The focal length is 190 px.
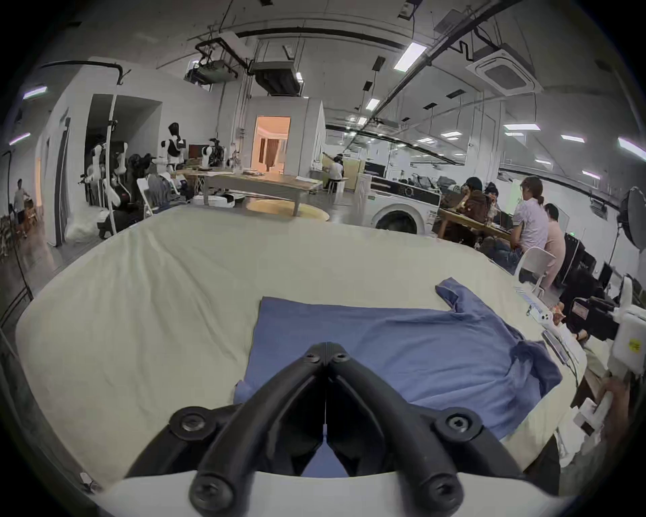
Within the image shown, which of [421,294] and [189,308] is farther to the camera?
[421,294]

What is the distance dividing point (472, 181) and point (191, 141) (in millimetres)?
5899

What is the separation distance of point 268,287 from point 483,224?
1.744m

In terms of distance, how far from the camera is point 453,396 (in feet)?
0.670

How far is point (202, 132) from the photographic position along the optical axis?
12.568 feet

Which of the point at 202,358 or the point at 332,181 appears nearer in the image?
the point at 202,358

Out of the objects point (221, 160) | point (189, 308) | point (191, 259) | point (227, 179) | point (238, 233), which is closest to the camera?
point (189, 308)

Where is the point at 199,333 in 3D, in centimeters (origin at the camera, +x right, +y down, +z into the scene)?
(-20.1, 12.0, 25.6)

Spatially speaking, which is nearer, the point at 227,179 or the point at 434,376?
the point at 434,376

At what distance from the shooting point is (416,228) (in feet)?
4.452

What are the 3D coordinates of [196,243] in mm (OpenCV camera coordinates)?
(-393, -48, 515)

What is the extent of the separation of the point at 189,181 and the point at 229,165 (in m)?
0.783

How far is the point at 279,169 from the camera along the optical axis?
18.710 ft

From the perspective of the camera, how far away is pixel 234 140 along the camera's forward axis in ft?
14.963

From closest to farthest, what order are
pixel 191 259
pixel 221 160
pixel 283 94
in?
pixel 191 259 < pixel 221 160 < pixel 283 94

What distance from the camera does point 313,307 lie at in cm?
36.5

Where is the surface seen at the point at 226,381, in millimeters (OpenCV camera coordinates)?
(-130, 164, 202)

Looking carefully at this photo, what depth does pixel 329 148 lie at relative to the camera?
6825mm

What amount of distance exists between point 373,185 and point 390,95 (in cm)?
588.6

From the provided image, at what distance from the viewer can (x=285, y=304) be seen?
1.171 feet

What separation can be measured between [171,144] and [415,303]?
373.3 cm

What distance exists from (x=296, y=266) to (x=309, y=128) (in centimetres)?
599.9

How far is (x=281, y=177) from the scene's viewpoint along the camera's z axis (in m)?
1.098
